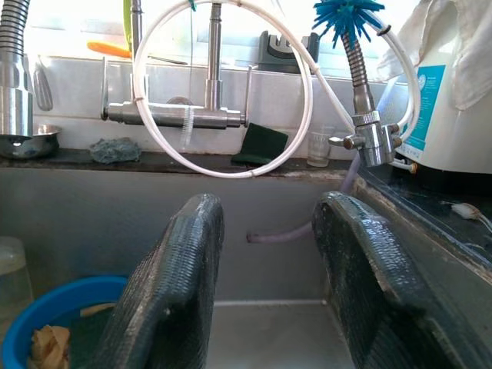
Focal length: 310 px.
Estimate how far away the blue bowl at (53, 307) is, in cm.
40.5
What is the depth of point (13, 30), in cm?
21.5
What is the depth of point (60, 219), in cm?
40.5
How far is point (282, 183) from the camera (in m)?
0.426
